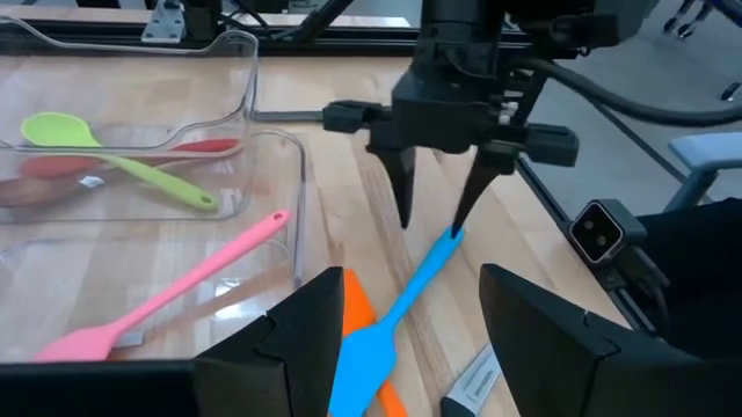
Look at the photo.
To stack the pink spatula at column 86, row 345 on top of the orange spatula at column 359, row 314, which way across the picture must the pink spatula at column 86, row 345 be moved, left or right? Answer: Right.
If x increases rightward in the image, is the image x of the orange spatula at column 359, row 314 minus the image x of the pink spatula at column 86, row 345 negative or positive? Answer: Positive.
